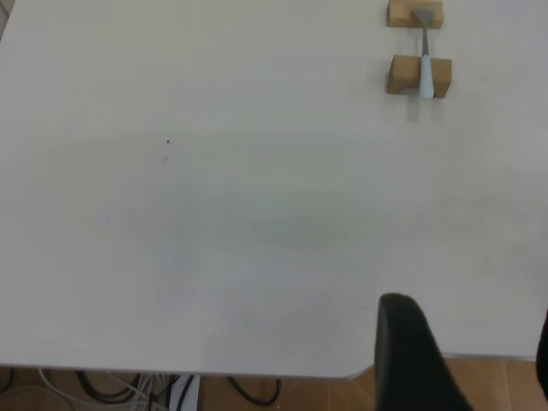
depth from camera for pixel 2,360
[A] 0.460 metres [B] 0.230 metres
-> A
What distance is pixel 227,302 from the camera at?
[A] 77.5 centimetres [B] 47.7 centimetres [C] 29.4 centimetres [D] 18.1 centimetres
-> B
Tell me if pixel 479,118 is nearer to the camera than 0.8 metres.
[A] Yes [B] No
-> A
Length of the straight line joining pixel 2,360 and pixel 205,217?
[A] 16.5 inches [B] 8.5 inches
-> B
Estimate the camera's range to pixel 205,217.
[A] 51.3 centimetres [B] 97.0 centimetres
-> A
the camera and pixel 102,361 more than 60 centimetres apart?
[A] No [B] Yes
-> A
